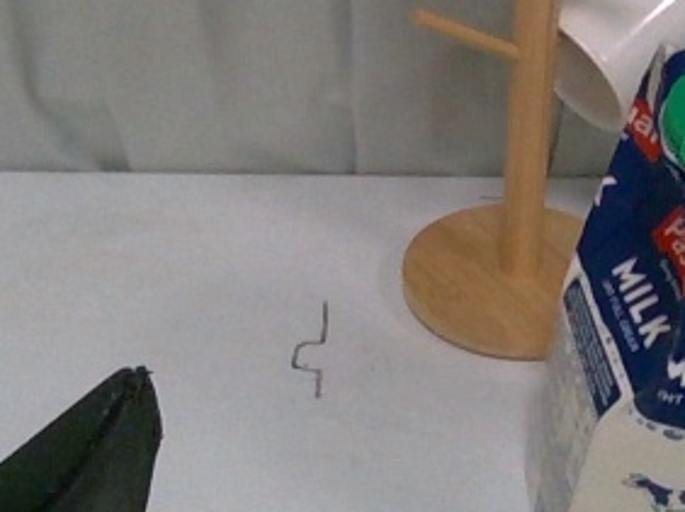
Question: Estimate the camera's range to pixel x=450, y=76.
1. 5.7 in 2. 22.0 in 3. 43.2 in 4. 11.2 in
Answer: 2

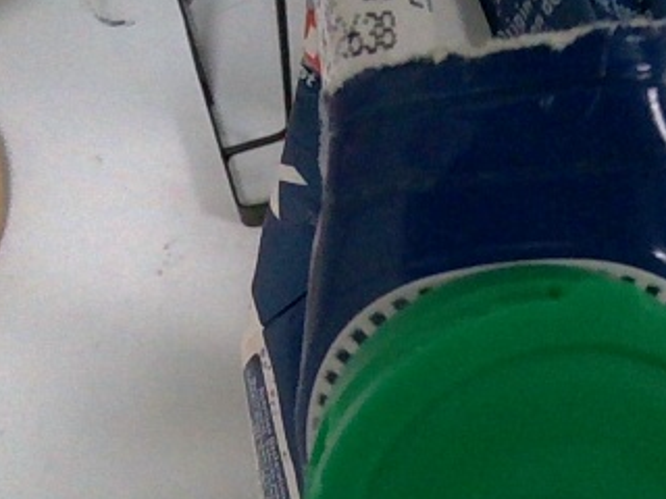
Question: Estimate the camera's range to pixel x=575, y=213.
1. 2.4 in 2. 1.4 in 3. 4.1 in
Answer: 1

